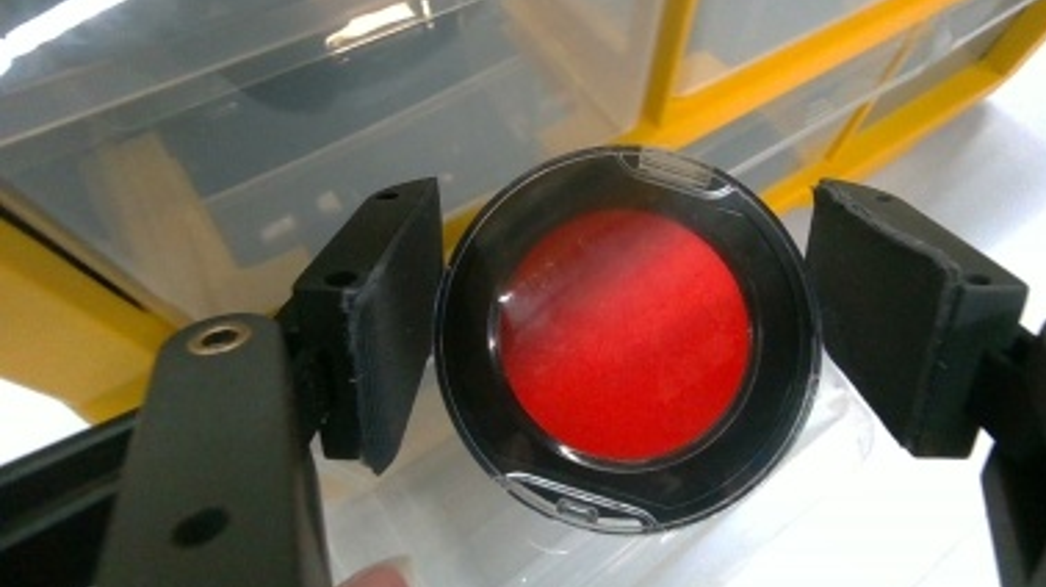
Tell me how far into the scene the round red-centred disc @ (624,317) sits, measured from the camera.
About 84mm.

70mm: is the round red-centred disc @ (624,317) wider than that? (Y/N)
N.

